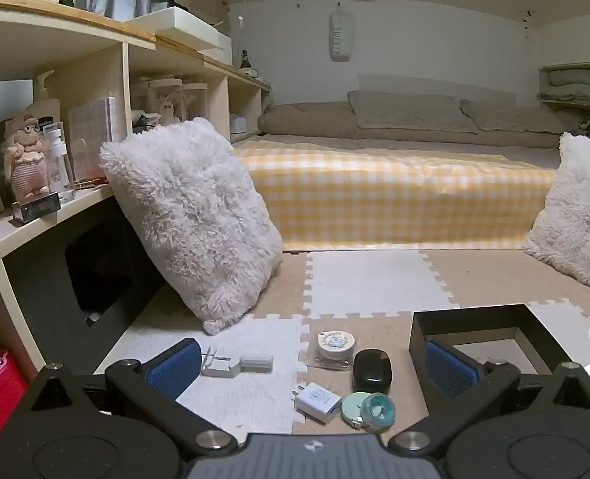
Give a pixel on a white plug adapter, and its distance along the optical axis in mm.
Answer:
(228, 365), 449 mm

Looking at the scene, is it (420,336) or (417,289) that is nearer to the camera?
(420,336)

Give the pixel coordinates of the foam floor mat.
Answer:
[373,277]

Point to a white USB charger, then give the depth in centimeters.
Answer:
[318,403], 36.8 centimeters

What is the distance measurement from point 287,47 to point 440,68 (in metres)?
1.024

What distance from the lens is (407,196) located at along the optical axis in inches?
30.11

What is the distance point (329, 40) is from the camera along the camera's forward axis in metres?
1.917

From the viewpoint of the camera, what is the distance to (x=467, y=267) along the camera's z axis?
2.367 feet

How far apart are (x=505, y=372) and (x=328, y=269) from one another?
68.2 centimetres

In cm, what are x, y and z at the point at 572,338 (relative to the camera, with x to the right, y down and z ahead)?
(49.3, 16.8, 43.0)

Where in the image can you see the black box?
(472, 326)

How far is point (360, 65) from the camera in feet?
6.458

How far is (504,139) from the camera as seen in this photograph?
1.690m

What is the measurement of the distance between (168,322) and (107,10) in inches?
40.13

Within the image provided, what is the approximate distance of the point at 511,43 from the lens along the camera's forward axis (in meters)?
1.760

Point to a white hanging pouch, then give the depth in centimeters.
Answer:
(340, 39), 185.8 centimeters

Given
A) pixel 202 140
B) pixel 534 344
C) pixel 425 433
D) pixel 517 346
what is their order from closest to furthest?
1. pixel 425 433
2. pixel 534 344
3. pixel 517 346
4. pixel 202 140

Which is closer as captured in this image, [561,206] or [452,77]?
[561,206]

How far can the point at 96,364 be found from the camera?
451 mm

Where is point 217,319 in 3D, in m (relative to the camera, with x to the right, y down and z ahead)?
(-0.132, 0.133, 0.550)

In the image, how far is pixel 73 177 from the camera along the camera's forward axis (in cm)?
53.4

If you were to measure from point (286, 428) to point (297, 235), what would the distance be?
1.818 feet

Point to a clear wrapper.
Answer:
(335, 364)
